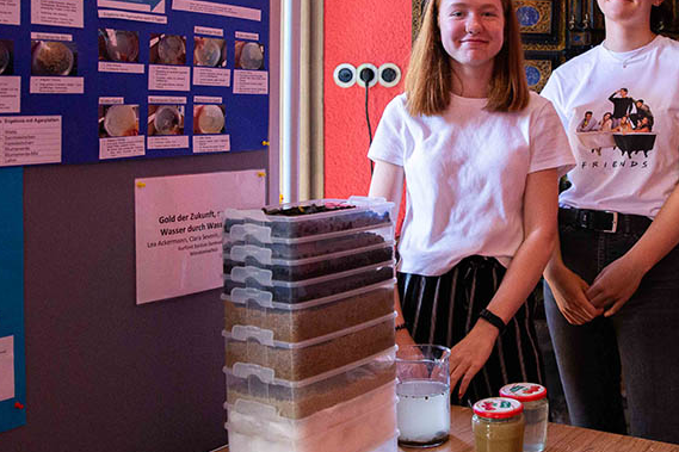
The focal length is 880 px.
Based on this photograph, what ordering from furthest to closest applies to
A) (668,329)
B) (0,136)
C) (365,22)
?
(365,22) > (668,329) > (0,136)

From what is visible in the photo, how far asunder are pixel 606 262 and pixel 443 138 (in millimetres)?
570

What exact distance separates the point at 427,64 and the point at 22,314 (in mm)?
938

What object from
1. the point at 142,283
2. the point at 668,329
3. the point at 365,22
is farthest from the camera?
the point at 365,22

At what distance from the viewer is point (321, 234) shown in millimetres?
1169

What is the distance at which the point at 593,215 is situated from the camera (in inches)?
79.9

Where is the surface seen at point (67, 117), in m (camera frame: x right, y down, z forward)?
(-0.35, -0.14, 1.15)

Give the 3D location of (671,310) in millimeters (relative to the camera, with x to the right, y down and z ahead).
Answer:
(771, 197, 2002)

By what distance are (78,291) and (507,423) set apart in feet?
2.00

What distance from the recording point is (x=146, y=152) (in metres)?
1.26

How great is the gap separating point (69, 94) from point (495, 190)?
82 centimetres

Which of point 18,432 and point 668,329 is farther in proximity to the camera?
point 668,329

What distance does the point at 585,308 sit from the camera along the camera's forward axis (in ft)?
6.55

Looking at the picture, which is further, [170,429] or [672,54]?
[672,54]

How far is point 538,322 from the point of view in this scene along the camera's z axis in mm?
2766

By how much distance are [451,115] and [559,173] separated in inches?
9.4

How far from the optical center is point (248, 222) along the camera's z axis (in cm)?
117

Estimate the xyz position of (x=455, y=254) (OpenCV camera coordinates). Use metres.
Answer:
(0.22, 0.06, 1.68)

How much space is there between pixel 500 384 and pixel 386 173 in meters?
0.48

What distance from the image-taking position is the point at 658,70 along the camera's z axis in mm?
2051

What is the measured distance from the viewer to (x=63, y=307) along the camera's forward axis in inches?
46.1

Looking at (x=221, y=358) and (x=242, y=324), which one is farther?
(x=221, y=358)

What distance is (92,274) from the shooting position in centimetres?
121
